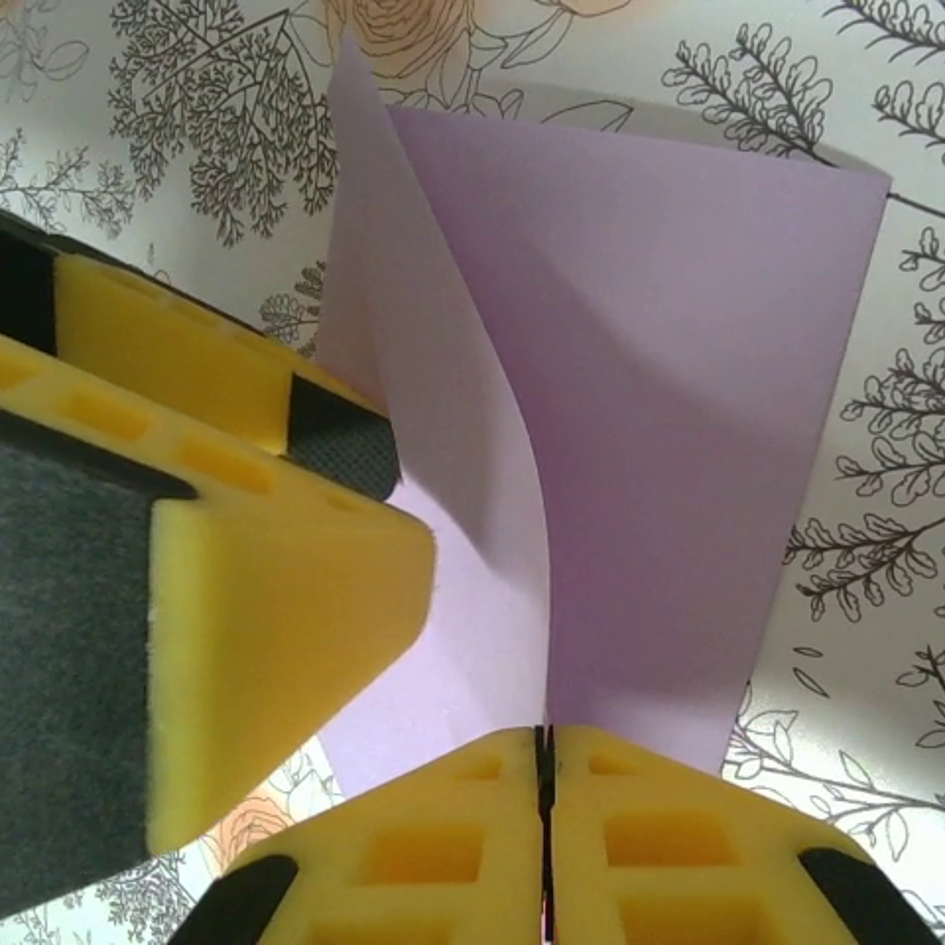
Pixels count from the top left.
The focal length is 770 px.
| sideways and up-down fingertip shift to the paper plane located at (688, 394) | Right by 2.2 cm; up by 3.4 cm |
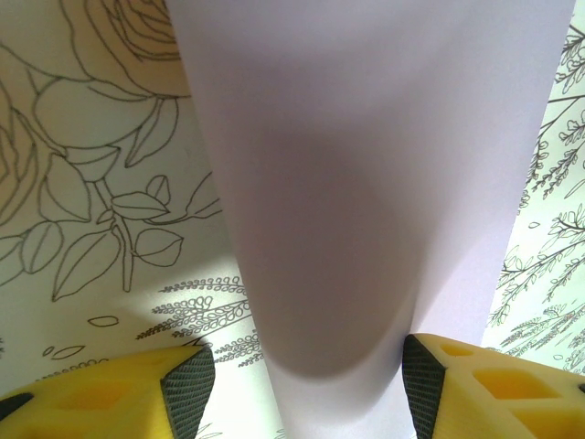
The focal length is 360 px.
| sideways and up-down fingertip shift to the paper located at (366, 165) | Right by 1.3 cm; up by 4.9 cm |
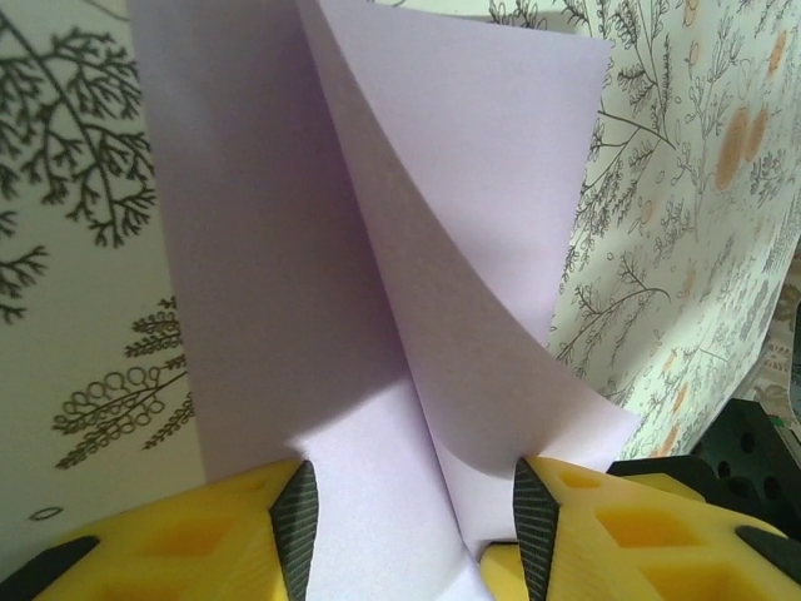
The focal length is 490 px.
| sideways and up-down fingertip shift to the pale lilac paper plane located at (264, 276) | Left by 2.3 cm; up by 4.2 cm |
